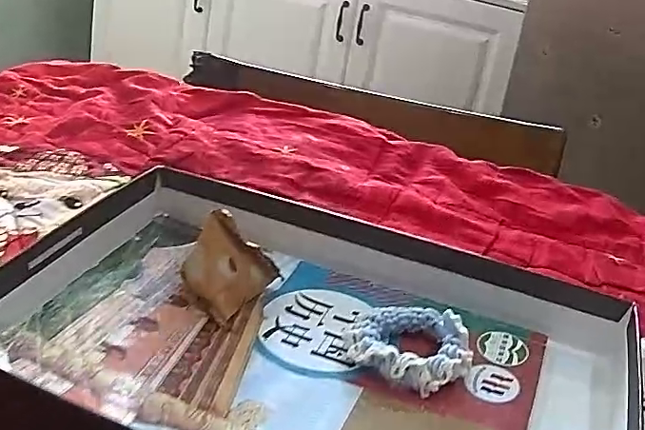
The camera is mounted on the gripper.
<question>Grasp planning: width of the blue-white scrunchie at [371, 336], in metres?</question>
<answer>0.064 m.</answer>
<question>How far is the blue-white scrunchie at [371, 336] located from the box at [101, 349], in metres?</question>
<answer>0.140 m.</answer>
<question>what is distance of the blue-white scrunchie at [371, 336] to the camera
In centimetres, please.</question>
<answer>36.7 cm.</answer>
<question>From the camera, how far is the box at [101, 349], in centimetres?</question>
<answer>33.1 cm.</answer>
